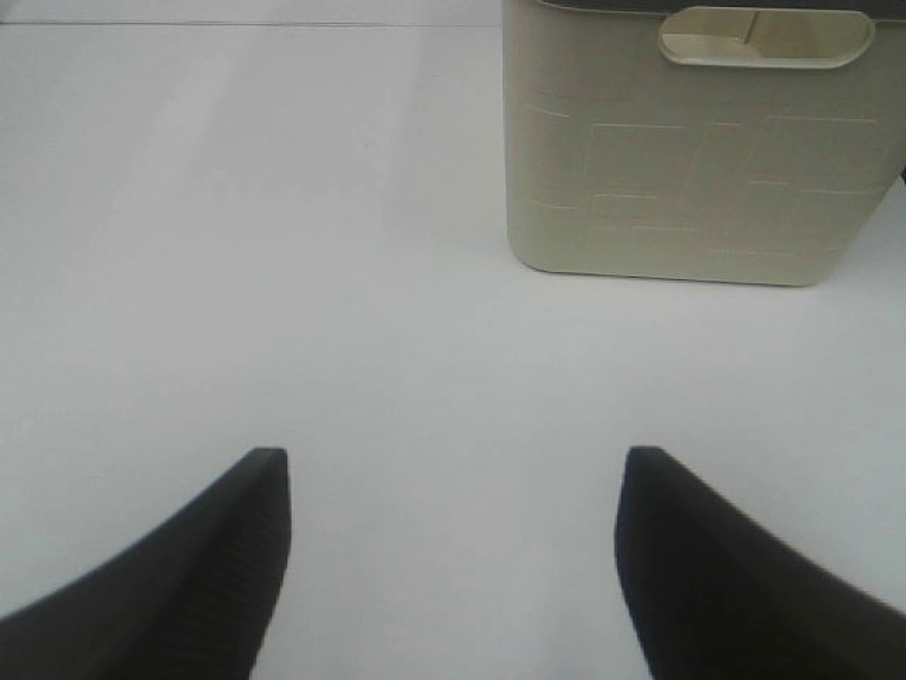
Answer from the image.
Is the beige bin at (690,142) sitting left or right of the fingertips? Right.
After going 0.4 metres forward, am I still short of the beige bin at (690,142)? No.
